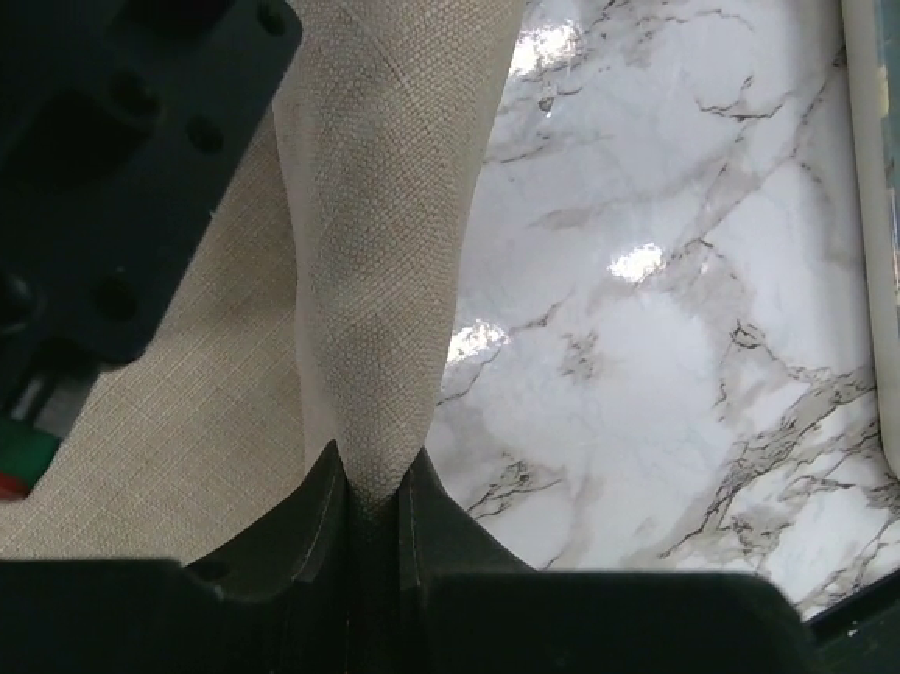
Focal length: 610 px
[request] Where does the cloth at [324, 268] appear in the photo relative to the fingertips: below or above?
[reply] Above
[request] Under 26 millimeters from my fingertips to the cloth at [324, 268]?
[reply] No
